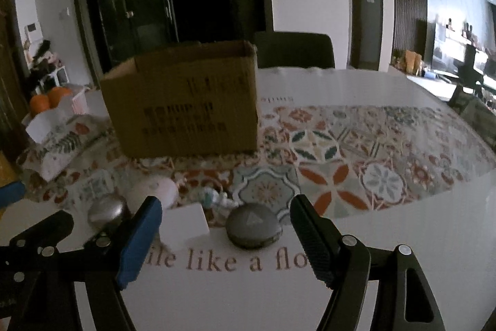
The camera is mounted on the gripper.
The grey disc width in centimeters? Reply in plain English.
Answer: Measured across, the grey disc comes to 5.5 centimeters.
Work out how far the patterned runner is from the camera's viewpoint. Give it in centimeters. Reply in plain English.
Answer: Seen from the camera, the patterned runner lies at a depth of 29.2 centimeters.
